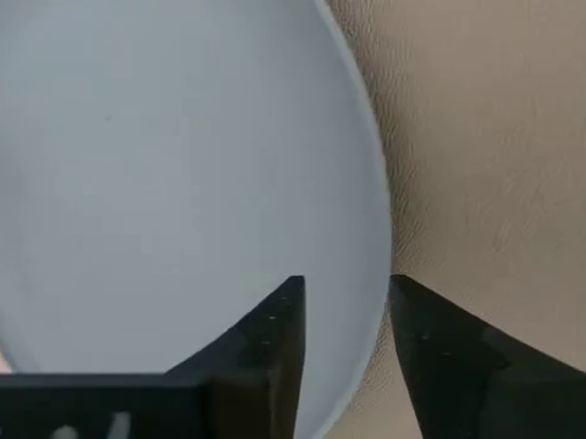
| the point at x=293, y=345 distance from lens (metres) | 0.081 |
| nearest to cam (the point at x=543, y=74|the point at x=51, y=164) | point at x=543, y=74 |
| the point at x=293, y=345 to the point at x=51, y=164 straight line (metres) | 0.186 |
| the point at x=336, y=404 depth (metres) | 0.151 |
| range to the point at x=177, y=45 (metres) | 0.157 |
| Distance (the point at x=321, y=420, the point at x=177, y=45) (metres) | 0.158 |
